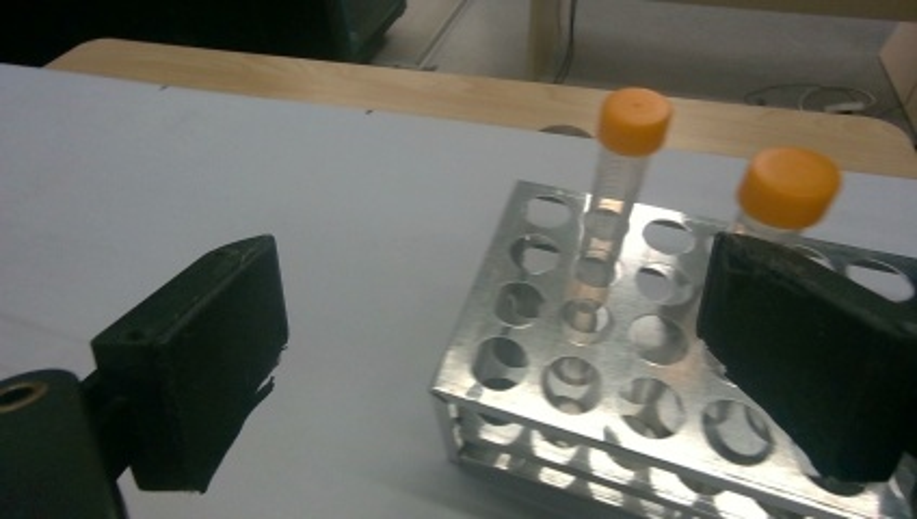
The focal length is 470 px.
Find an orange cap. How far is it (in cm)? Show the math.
Location: (634, 117)
Endpoints: (624, 154), (642, 90)
Apparent span = sqrt((642 - 624)^2 + (154 - 90)^2) = 66 px
Real span ≈ 2.1 cm
Distance from the camera = focal length * real span / apparent span = 470 * 2.1 / 66 = 15.0 cm
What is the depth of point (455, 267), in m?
0.269
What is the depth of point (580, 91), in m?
0.413
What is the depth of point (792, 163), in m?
0.118
